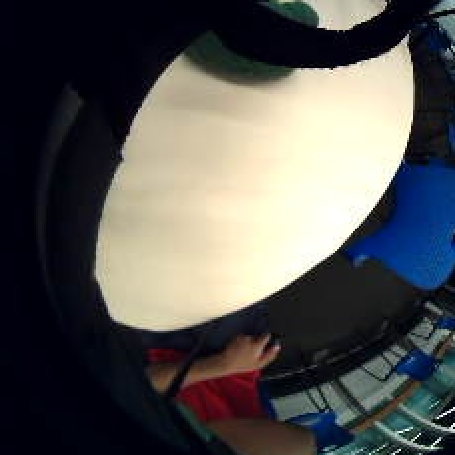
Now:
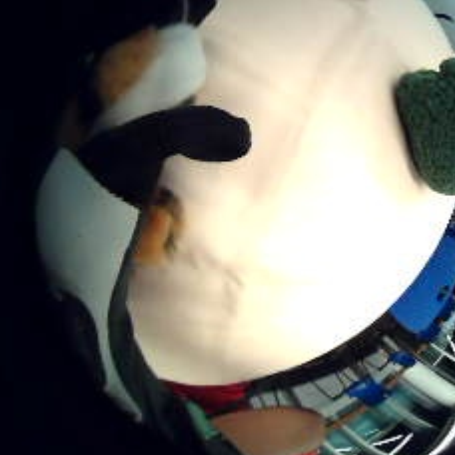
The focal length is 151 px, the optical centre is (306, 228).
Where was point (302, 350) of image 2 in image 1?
[186, 293]
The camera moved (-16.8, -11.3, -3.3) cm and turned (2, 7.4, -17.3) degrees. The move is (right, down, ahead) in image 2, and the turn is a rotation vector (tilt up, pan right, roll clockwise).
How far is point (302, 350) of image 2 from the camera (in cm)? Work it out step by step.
In image 1: (186, 293)
Lens distortion: too large to triangulate
Depth by eye ≈ 14.8 cm
